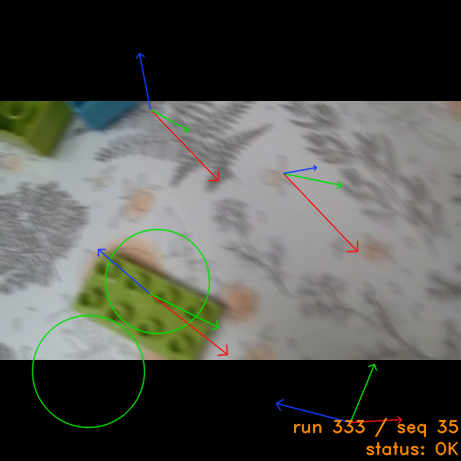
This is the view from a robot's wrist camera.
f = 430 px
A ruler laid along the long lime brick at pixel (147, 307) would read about 6.4 cm.
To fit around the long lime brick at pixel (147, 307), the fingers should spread 3.3 cm.
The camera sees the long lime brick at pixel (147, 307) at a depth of 19.5 cm.
